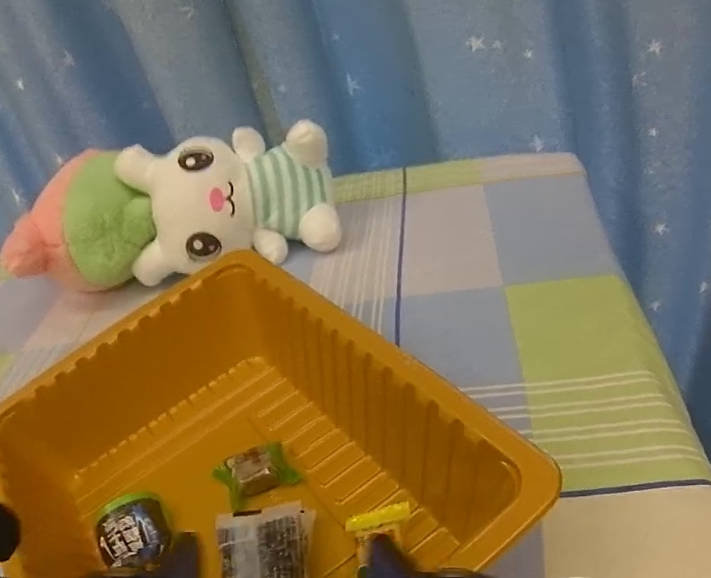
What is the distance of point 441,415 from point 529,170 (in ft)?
1.236

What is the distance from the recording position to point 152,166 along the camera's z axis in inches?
18.90

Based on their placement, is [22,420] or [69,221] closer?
[22,420]

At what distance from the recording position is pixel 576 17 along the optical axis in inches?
22.38

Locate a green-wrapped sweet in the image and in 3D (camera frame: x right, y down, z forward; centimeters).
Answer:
[255,470], at (-5.2, 9.4, 29.2)

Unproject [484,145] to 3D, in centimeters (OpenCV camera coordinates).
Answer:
(14.3, -16.0, 62.3)

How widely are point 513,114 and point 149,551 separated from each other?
0.539m

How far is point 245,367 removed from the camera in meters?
0.386

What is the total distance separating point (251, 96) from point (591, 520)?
0.560m

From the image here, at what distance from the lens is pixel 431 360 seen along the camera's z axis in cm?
35.5

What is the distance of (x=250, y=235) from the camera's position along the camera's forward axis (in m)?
0.491

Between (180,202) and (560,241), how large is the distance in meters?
0.302

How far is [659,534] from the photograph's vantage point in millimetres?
227

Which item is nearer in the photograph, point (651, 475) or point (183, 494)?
point (651, 475)

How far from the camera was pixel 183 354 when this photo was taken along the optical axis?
0.370 m

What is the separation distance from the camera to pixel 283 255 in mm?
499

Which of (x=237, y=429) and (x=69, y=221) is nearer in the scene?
(x=237, y=429)

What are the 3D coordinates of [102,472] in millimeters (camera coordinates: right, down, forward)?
(-161, 114, 336)
